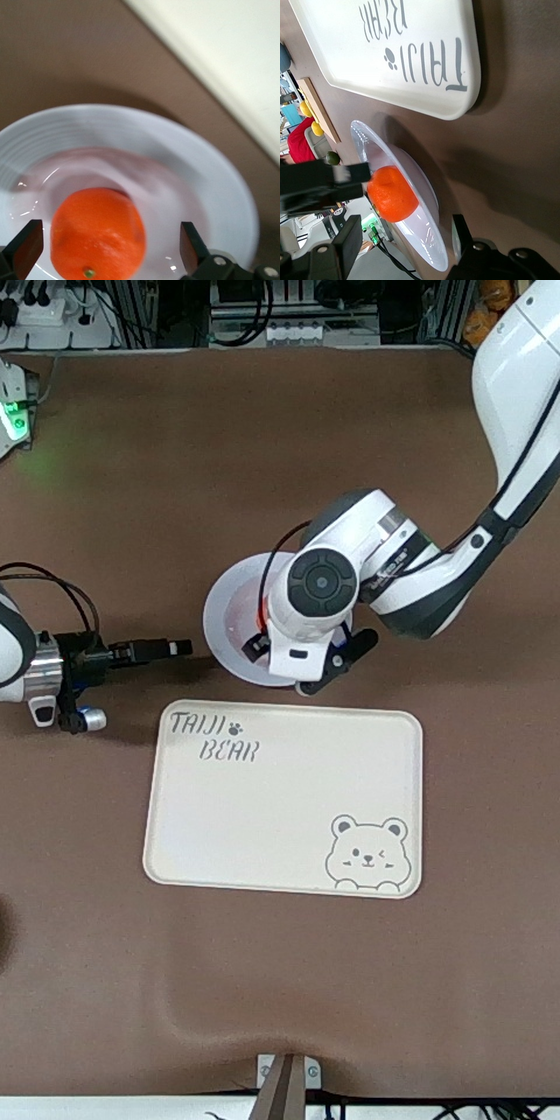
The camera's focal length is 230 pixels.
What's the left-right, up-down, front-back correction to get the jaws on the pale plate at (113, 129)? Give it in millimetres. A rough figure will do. right 2; up 74; back 15
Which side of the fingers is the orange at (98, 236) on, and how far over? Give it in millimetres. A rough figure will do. left 8
